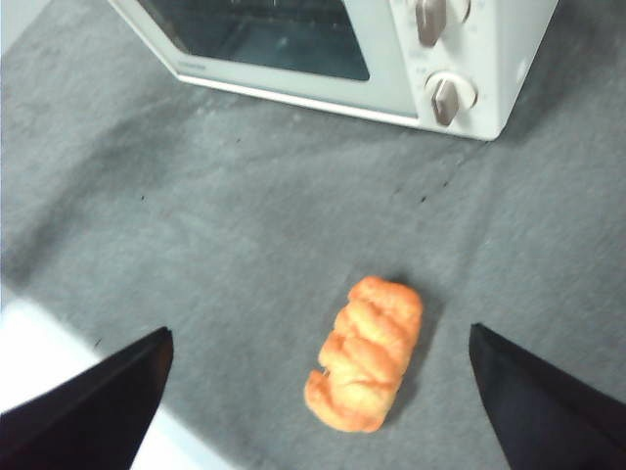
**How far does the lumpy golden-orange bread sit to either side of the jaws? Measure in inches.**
right by 1.2

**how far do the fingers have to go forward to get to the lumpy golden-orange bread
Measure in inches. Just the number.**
5.7

